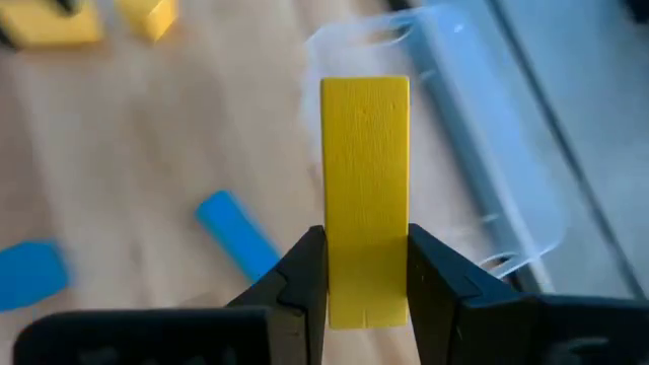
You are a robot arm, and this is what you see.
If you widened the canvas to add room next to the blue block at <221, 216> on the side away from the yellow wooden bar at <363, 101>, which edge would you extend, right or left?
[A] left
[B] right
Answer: A
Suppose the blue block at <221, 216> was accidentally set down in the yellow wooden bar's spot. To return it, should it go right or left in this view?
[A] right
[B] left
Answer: B
